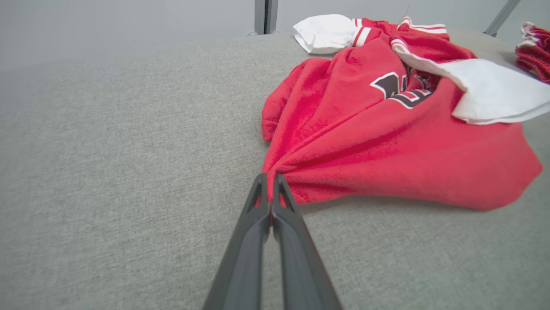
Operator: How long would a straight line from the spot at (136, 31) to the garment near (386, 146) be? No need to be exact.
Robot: 66 centimeters
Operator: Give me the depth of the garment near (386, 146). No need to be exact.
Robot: 15 centimeters
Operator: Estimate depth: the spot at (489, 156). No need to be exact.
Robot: 14 centimeters
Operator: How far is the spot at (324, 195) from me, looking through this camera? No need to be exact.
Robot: 13 centimeters
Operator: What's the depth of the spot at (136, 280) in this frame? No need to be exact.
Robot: 12 centimeters
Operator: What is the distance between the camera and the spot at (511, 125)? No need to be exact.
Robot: 17 centimeters
